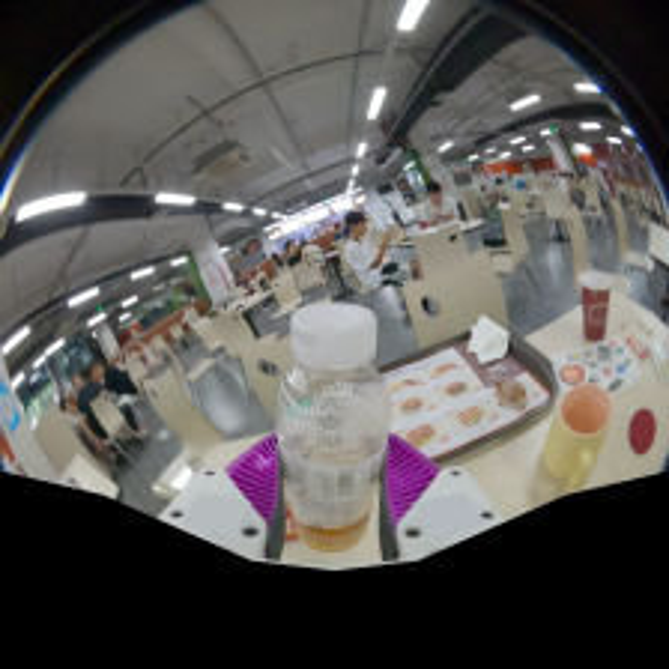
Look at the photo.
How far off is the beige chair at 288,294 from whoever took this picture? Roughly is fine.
3547 mm.

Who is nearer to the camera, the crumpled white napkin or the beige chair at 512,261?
The crumpled white napkin.

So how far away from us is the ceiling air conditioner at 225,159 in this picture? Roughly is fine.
3144 mm.

